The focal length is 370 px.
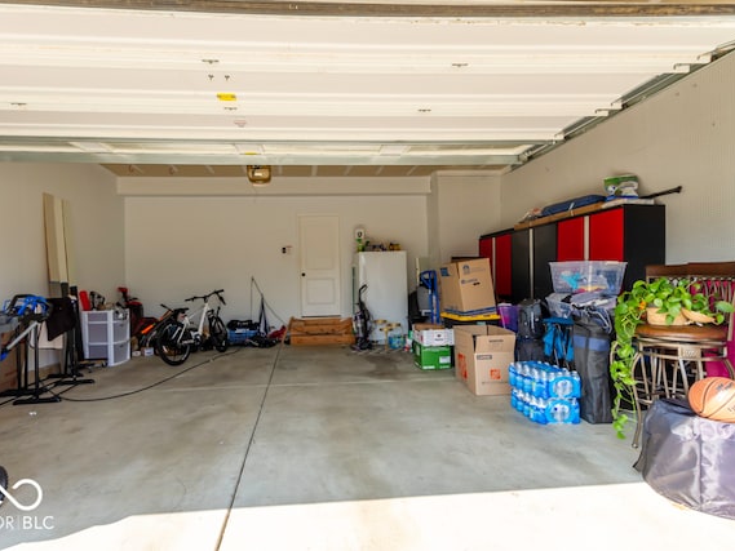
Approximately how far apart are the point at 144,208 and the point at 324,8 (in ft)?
20.8

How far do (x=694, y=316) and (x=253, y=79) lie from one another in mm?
2737

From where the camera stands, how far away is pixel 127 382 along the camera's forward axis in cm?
397

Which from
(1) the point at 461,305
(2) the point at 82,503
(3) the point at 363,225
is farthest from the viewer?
(3) the point at 363,225

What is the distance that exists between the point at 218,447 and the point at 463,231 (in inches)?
205

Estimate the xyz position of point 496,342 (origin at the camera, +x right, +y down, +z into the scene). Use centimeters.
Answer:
(120, 63, 349)

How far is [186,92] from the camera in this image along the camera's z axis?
2057 mm

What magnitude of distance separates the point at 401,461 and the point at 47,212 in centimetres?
498

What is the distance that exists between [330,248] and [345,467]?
5.03 metres

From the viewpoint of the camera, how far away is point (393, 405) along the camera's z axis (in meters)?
3.24

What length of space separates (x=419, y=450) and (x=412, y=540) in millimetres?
817

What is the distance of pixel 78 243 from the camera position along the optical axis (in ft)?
16.1

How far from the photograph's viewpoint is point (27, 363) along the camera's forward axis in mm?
3754

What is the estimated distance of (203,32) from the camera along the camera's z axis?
1.55 metres

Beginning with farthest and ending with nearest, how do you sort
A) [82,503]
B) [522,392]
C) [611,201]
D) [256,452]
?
[611,201], [522,392], [256,452], [82,503]

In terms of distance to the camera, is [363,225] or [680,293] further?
[363,225]

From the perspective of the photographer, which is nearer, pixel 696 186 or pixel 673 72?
pixel 673 72

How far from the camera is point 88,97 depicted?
2.05 m

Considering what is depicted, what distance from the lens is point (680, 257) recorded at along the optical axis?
336 cm

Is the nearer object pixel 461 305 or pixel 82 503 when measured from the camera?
pixel 82 503

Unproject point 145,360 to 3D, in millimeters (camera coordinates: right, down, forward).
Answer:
(-3177, 1218, 5068)

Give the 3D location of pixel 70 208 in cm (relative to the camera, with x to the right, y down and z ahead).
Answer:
(-402, -91, 475)

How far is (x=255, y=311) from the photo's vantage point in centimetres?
671
